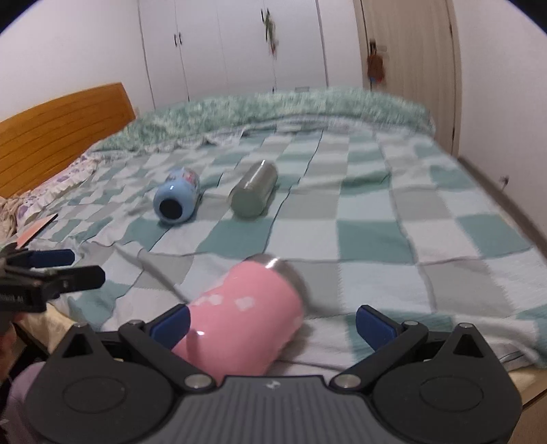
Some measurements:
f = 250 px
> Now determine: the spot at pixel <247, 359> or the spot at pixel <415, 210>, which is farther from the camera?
spot at pixel <415, 210>
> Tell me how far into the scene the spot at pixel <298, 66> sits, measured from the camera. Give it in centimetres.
171.5
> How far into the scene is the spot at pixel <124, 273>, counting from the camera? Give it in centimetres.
34.4
